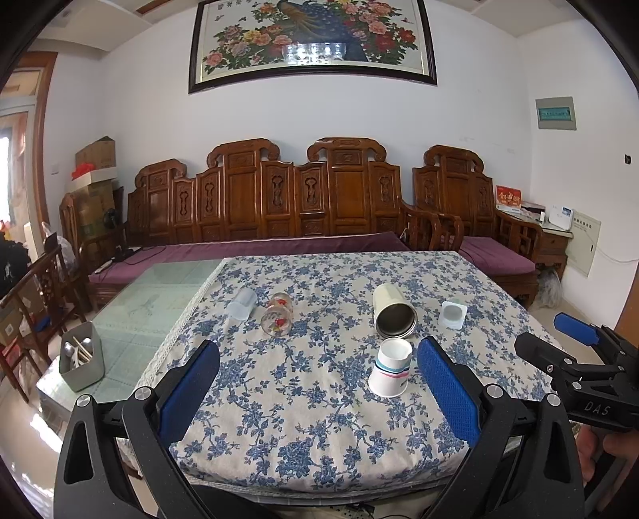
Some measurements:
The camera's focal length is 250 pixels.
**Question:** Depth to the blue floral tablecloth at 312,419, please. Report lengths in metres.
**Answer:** 0.33 m

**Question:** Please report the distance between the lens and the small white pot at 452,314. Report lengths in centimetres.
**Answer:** 51 cm

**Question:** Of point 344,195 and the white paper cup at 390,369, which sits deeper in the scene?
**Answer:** point 344,195

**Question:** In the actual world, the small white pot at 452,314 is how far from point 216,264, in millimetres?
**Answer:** 833 mm

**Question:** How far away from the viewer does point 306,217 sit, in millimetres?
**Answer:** 1554 mm

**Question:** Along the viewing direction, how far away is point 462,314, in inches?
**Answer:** 20 in

